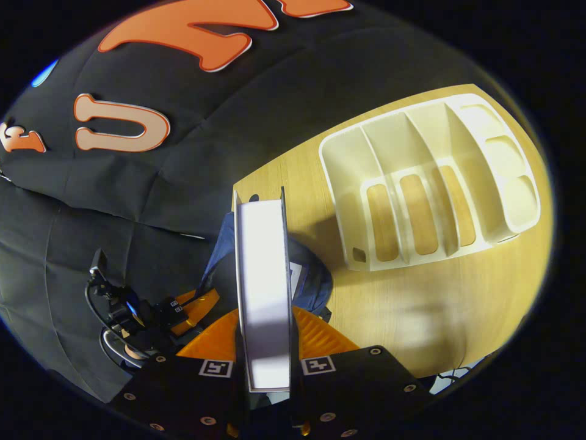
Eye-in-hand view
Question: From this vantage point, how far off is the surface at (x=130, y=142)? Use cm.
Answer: around 39.3 cm

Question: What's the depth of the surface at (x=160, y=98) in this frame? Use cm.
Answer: around 27.3 cm

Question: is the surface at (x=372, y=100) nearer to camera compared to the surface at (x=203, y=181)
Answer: yes

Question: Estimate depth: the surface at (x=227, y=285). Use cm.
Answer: around 32.6 cm

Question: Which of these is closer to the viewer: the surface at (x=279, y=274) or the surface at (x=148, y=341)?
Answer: the surface at (x=279, y=274)

